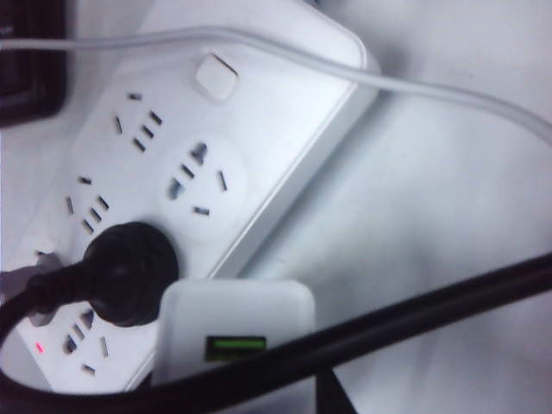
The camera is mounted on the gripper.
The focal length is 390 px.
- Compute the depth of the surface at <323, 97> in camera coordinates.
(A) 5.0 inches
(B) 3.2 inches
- A
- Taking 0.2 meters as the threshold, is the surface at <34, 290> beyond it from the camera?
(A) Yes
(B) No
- B
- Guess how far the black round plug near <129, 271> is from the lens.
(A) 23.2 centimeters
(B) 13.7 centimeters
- B
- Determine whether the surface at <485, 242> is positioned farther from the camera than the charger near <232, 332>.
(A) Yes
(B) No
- A
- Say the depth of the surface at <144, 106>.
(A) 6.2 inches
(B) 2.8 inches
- A
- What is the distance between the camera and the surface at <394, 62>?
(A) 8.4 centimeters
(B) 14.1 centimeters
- B
